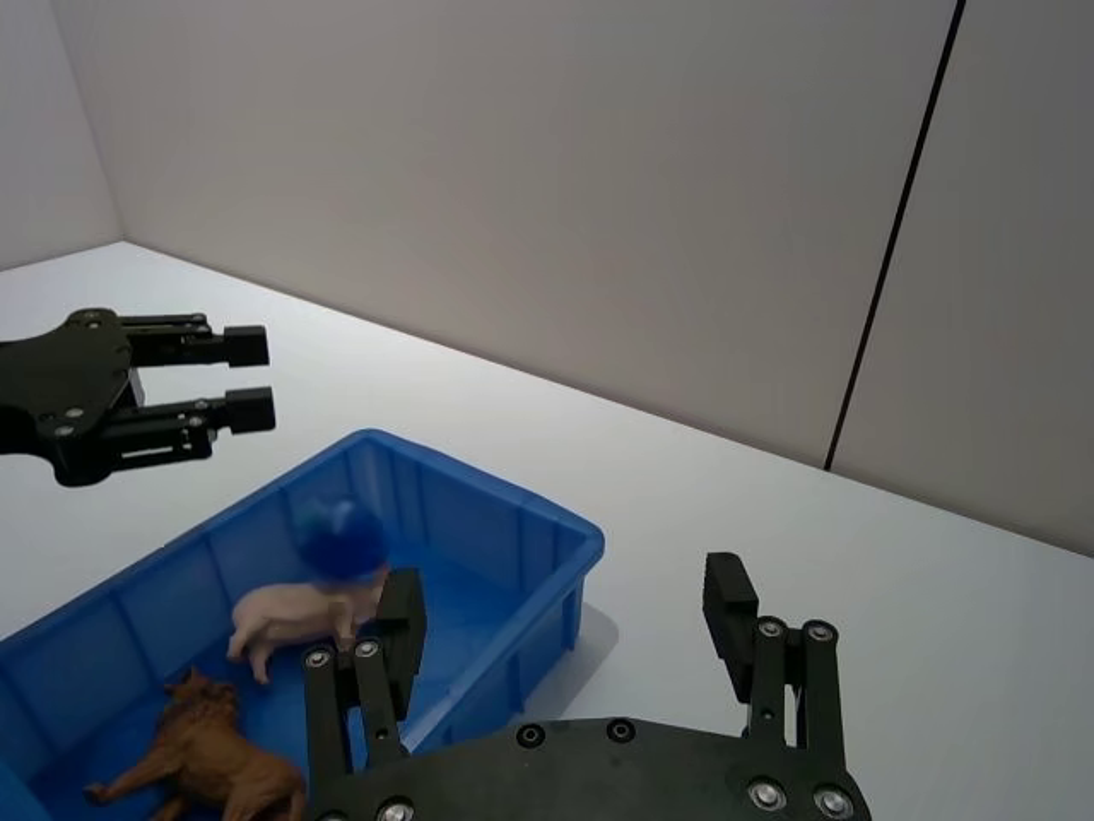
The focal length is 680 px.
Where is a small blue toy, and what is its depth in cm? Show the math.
Location: (339, 537)
Edges: (298, 544), (381, 534)
Apparent size = √((381 − 298)² + (544 − 534)²) = 84 px
Physical size ≈ 4.4 cm
Depth = focal length × physical size / apparent size = 680 × 4.4 / 84 = 35.6 cm
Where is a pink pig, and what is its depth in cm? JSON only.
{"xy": [276, 616], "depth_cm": 34.8}
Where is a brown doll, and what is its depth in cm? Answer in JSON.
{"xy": [199, 753], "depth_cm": 27.6}
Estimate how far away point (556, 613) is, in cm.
33.4
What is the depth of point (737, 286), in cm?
49.7
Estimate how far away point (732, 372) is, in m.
0.530
